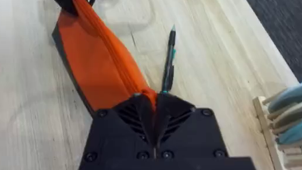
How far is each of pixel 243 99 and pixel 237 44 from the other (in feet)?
0.411

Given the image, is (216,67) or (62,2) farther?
(216,67)

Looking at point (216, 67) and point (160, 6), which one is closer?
point (216, 67)

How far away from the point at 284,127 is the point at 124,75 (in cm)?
25.7

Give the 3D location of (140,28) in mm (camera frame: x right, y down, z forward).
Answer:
(-20, -104, 391)

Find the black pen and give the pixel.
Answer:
(167,61)

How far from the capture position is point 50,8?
1.186 feet

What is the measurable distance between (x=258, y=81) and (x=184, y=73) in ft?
0.503

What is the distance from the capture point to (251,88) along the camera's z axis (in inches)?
15.51

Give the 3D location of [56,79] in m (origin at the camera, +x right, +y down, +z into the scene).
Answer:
(-0.137, -0.008, 0.309)

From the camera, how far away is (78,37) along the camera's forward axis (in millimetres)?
280

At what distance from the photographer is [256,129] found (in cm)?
35.8

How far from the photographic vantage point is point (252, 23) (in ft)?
1.576

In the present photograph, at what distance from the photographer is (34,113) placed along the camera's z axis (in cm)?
28.2

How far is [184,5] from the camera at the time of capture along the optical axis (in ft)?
1.475

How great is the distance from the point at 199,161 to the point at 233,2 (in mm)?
487

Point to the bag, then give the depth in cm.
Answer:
(95, 66), 25.7 cm

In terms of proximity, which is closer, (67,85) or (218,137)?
(218,137)

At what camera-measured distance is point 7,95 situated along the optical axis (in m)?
0.284
